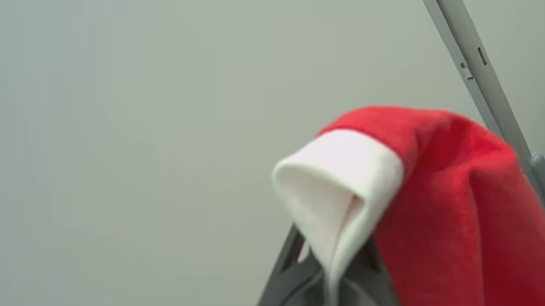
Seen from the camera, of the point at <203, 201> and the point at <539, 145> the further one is the point at <539, 145>.
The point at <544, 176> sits 75.3 centimetres from the camera.
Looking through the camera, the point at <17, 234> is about 42.4 centimetres away.
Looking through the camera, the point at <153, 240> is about 47.8 centimetres away.
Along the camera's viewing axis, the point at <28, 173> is 42.9 centimetres out.
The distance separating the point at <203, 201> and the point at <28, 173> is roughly 18.6 centimetres.
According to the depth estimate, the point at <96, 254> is 45.3 centimetres from the camera.
